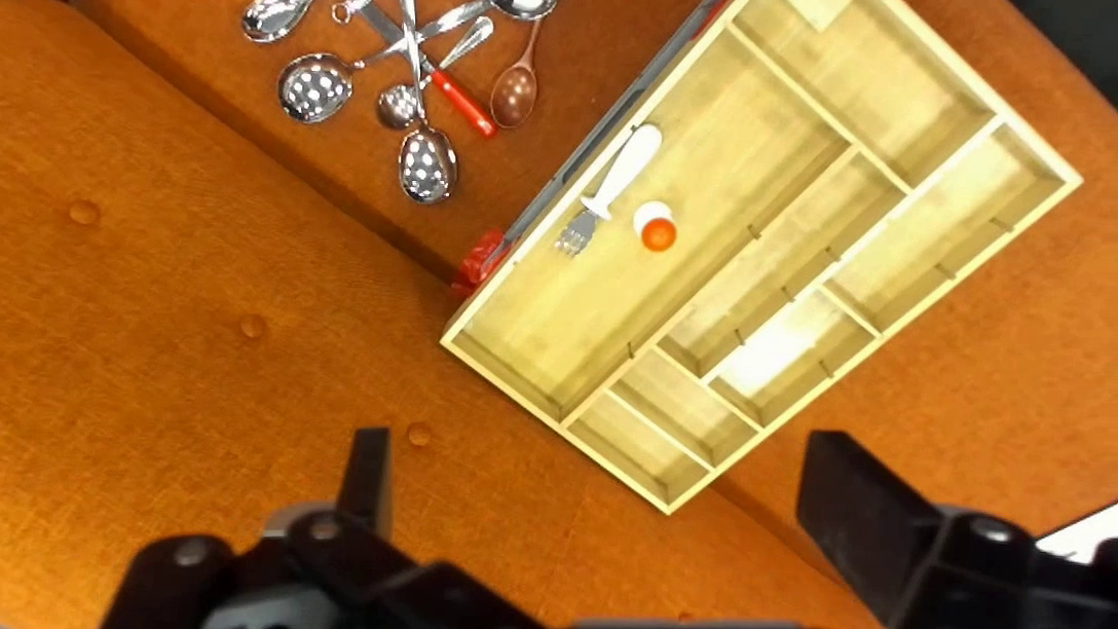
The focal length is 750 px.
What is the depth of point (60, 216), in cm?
63.8
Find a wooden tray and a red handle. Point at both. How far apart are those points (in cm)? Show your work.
Wooden tray: pixel (851, 173), depth ≈ 63.3 cm
Red handle: pixel (462, 101), depth ≈ 77.4 cm
Gap across the image ≈ 34.4 cm
Depth gap = 77.4 - 63.3 = 14.1 cm
Distance = √(gap across the image² + depth gap²) = √(34.4² + 14.1²) = 37.2 cm
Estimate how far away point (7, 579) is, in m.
0.559
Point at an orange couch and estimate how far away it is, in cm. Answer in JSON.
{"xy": [119, 303], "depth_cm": 63.2}
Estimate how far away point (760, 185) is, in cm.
65.5
